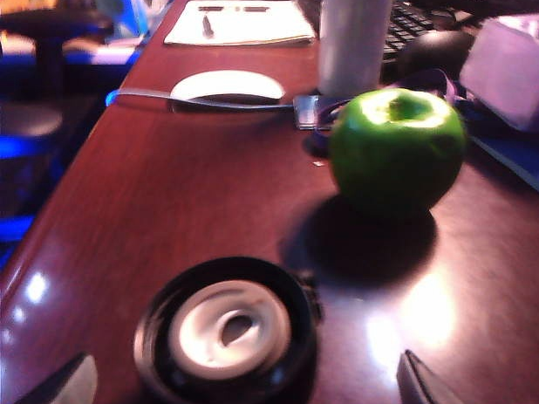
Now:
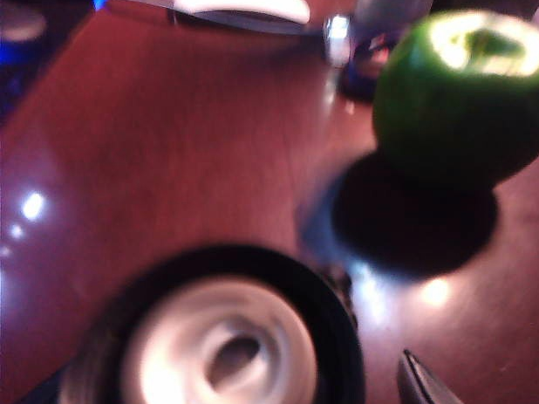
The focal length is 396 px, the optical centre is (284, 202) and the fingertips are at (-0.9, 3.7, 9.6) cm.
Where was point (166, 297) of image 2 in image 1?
[192, 295]
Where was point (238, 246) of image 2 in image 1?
[236, 257]
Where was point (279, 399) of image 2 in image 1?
[264, 347]
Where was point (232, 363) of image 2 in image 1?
[235, 331]
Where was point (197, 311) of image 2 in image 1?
[212, 301]
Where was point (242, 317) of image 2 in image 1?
[241, 302]
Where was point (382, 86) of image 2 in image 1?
[333, 146]
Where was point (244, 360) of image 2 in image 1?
[242, 329]
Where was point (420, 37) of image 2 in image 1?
[354, 109]
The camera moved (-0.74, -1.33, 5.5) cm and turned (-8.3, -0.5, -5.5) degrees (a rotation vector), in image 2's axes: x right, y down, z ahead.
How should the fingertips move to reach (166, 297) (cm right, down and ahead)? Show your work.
In image 1: (192, 295)
Lens distortion: small
With the camera's turn undone = (192, 295) rotated by (8.3, 0.5, 5.5) degrees = (192, 227)
Disparity in y = 227 − 297 = -70 px
Pixels from centre = 227 − 202 = 25 px
Depth = (focal length × move down − pixels from centre × move ahead) ÷ disparity = (396 × (-1.33) − 25 × 5.5) ÷ (-70) = (-526.68 − 137.5) ÷ (-70) = -664.18 ÷ (-70) = 9.5 cm
Right of the camera = (x − centre x) × depth ÷ focal length = (166 − 284) × 9.5 ÷ 396 = -2.8 cm
Down from the camera = (y − centre y) × depth ÷ focal length = (297 − 202) × 9.5 ÷ 396 = 2.3 cm
From the fingertips = (right, down, depth) − fingertips = (-2.8, 2.3, 9.5) − (-0.9, 3.7, 9.6) = (-1.9, -1.4, -0.1) cm
Between the fingers? maybe
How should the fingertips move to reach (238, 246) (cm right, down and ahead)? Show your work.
In image 1: (236, 257)
Lens distortion: small
With the camera's turn undone = (236, 257) rotated by (8.3, 0.5, 5.5) degrees = (238, 195)
Disparity in y = 195 − 246 = -51 px
Pixels from centre = 195 − 202 = -7 px
Depth = (focal length × move down − pixels from centre × move ahead) ÷ disparity = (396 × (-1.33) − (-7) × 5.5) ÷ (-51) = (-526.68 − (-38.5)) ÷ (-51) = -488.18 ÷ (-51) = 9.6 cm
Right of the camera = (x − centre x) × depth ÷ focal length = (238 − 284) × 9.6 ÷ 396 = -1.1 cm
Down from the camera = (y − centre y) × depth ÷ focal length = (246 − 202) × 9.6 ÷ 396 = 1.1 cm
From the fingertips = (right, down, depth) − fingertips = (-1.1, 1.1, 9.6) − (-0.9, 3.7, 9.6) = (-0.2, -2.6, 0.0) cm
Between the fingers? no
